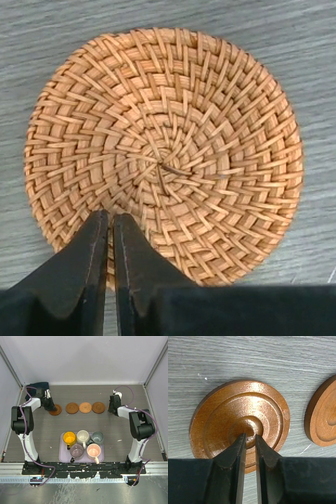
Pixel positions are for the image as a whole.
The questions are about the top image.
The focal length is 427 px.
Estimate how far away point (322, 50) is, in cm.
14.9
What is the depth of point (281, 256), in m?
0.157
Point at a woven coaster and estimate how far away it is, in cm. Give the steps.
Position in the image: (165, 153)
Opposite edges: (31, 118), (301, 181)
Size in the image = sqrt((301 - 31)^2 + (181 - 118)^2) = 277 px
Real size: about 9.7 cm
Distance from the camera = focal length * real size / size in the image = 427 * 9.7 / 277 = 15.0 cm
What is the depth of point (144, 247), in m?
0.107
